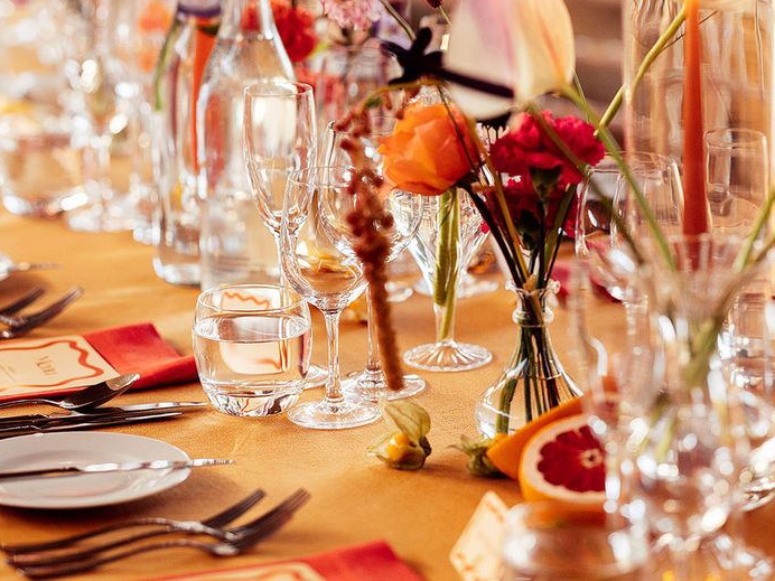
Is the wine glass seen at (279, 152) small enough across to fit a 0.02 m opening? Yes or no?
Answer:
no
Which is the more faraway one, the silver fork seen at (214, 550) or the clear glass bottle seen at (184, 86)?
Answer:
clear glass bottle
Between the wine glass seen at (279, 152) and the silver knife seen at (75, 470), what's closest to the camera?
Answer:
silver knife
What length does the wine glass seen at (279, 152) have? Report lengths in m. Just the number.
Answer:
0.22
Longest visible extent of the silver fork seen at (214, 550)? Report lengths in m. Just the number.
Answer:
0.17
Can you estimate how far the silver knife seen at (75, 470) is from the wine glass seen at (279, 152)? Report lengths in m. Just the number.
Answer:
0.34
